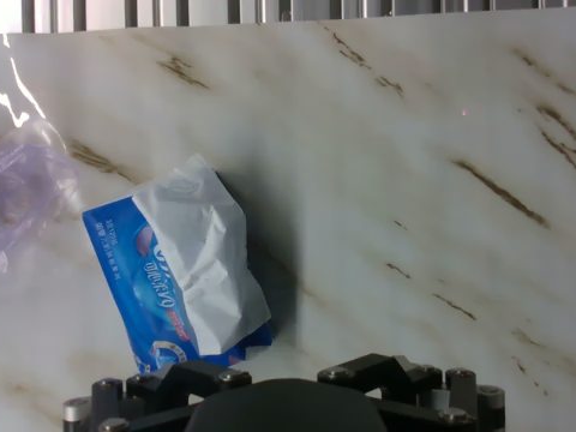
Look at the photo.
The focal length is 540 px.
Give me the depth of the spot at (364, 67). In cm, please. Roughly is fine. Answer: I'd say 42 centimetres.
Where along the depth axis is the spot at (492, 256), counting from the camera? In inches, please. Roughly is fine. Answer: 17 inches from the camera.
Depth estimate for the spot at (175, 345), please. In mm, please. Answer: 374 millimetres from the camera.
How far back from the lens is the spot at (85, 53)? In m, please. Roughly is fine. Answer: 0.42 metres from the camera.
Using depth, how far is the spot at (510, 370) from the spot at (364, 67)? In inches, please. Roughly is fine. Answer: approx 10 inches
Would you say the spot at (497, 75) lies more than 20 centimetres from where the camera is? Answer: Yes.
